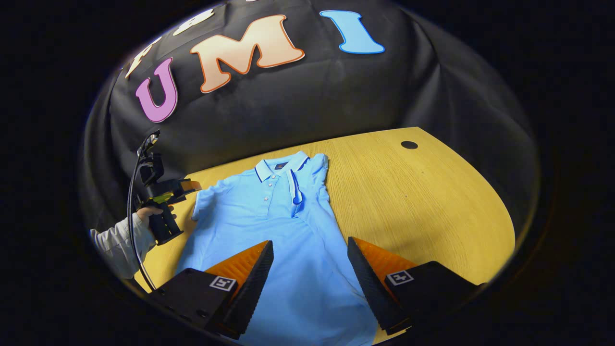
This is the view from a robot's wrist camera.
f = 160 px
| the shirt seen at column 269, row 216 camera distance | 29.2 cm. |
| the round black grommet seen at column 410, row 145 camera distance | 38.3 cm. |
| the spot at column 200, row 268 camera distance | 20.3 cm. |
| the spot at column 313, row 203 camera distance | 29.1 cm. |
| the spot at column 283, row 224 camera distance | 27.0 cm. |
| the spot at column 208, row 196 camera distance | 40.9 cm. |
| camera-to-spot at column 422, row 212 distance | 21.0 cm. |
